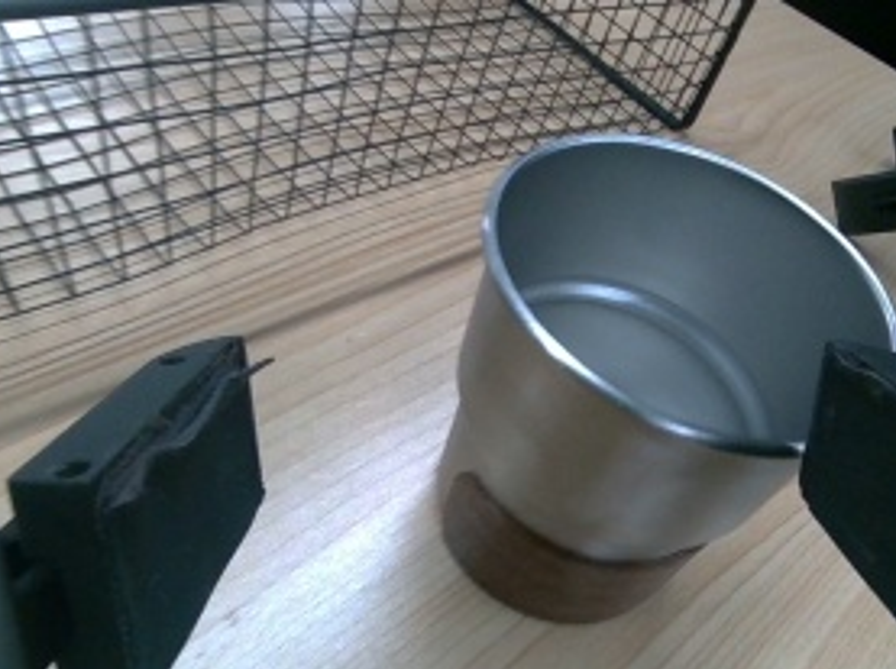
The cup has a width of 5.8 cm.
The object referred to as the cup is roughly 10.9 cm long.
